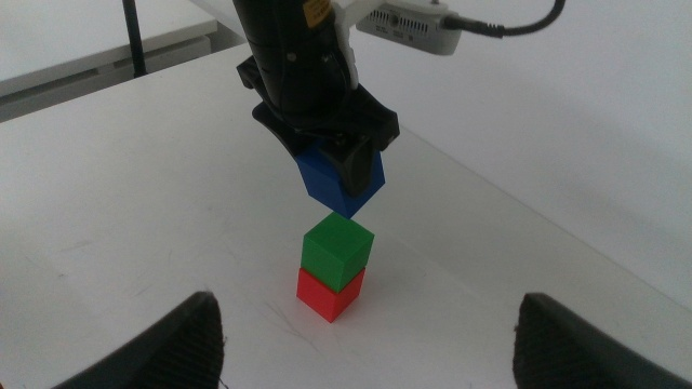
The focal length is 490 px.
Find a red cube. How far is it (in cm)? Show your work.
Position in the image: (328, 302)
Edge pixels: (297, 295), (357, 295)
Size in pixels = 357 - 297 = 60 px
Actual size ≈ 6.6 cm
Depth = focal length * actual size / size in pixels = 490 * 6.6 / 60 = 53.9 cm
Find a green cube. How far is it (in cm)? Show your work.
Position in the image: (337, 242)
Edge pixels: (315, 277), (356, 222)
Size in pixels = sqrt((356 - 315)^2 + (277 - 222)^2) = 69 px
Actual size ≈ 7.0 cm
Depth = focal length * actual size / size in pixels = 490 * 7.0 / 69 = 49.7 cm
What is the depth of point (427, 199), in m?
0.70
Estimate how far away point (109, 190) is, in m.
0.62
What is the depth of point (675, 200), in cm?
56.4
